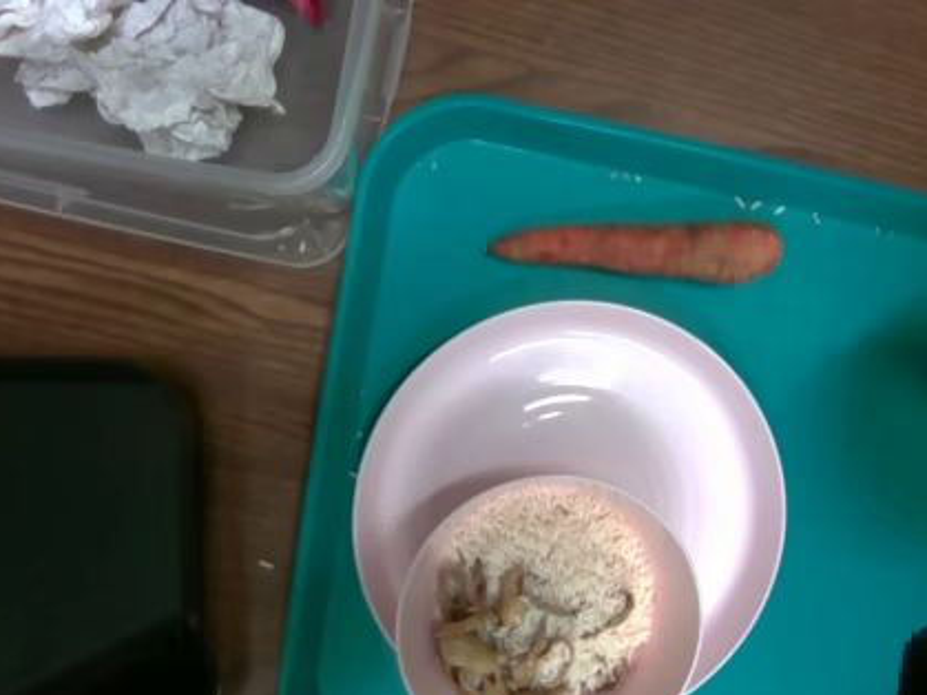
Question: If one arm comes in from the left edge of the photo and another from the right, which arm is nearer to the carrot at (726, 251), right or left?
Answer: right

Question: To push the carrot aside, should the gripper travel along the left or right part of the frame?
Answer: right

